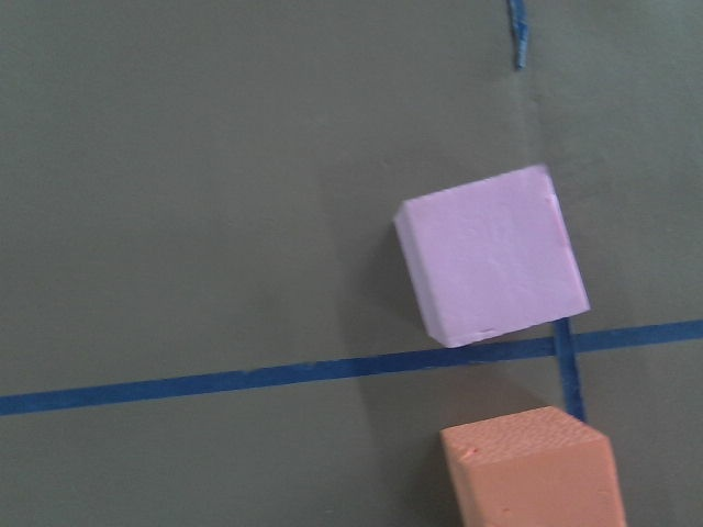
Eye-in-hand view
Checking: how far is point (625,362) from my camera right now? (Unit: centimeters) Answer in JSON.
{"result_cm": 26.0}
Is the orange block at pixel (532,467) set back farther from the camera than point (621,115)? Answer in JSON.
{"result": false}
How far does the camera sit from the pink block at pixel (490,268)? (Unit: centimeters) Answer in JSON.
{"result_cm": 20.5}
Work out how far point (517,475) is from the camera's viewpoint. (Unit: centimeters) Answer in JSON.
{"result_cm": 20.2}
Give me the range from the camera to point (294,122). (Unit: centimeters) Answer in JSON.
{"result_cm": 26.6}
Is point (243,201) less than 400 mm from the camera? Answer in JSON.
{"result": true}
